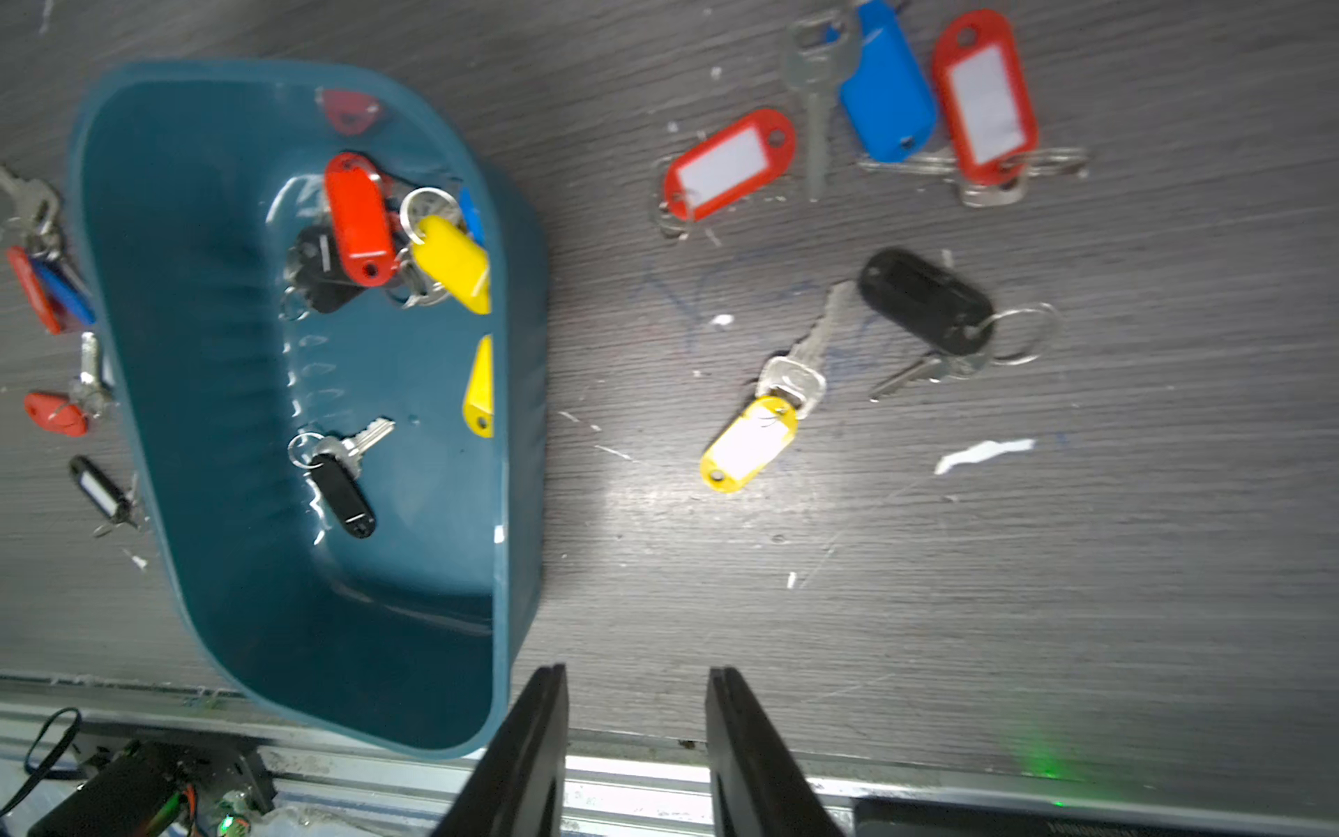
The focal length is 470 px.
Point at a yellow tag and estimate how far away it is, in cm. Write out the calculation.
Pixel: (760, 434)
Edges: (710, 485), (789, 403)
Span in pixels = √((789 − 710)² + (485 − 403)²) = 114 px
Real span ≈ 4.9 cm
Depth = focal length × real span / span in pixels = 470 × 4.9 / 114 = 20.2 cm
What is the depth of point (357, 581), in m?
0.267
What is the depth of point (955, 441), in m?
0.184
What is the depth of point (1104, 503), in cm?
17.8
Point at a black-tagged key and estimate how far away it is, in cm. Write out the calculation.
Pixel: (913, 291)
Edges: (868, 263), (989, 339)
Span in pixels = √((989 − 868)² + (339 − 263)²) = 143 px
Real span ≈ 5.0 cm
Depth = focal length × real span / span in pixels = 470 × 5.0 / 143 = 16.4 cm
